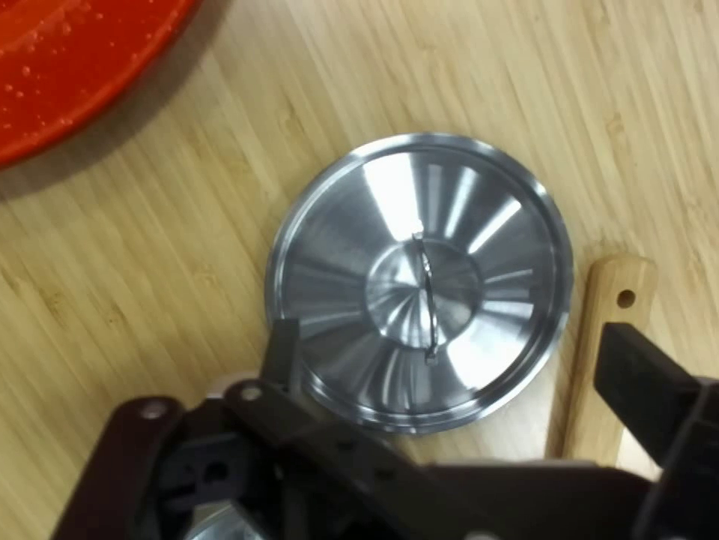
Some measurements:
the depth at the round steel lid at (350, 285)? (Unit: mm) 215
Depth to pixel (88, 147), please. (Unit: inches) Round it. 8
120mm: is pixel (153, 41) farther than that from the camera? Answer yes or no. yes
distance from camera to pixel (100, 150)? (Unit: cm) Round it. 20
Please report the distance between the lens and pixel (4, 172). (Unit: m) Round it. 0.20
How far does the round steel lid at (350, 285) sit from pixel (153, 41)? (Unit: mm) 108
